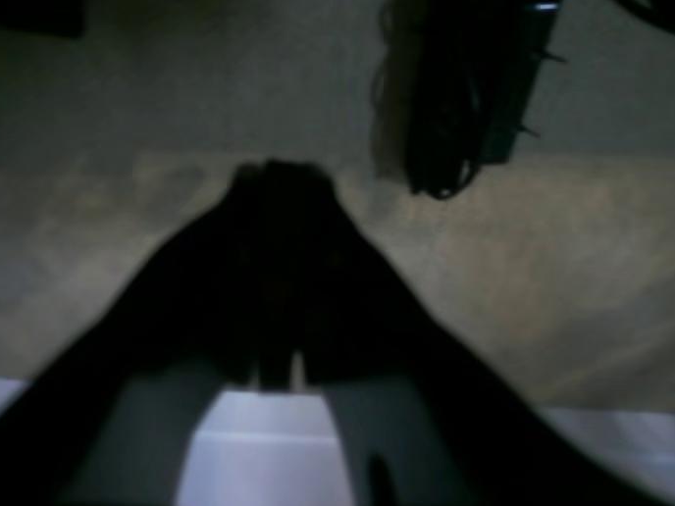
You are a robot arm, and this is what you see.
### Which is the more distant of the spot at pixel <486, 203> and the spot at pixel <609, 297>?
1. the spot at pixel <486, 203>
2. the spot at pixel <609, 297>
2

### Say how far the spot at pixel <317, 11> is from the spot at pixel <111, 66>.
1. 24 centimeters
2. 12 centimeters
1

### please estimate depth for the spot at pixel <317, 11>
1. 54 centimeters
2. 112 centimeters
1

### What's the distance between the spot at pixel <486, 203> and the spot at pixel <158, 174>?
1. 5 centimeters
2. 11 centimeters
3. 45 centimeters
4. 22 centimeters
3

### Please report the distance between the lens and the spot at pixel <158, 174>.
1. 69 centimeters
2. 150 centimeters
1

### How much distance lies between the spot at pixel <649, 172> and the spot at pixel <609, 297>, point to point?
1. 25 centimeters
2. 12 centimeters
1

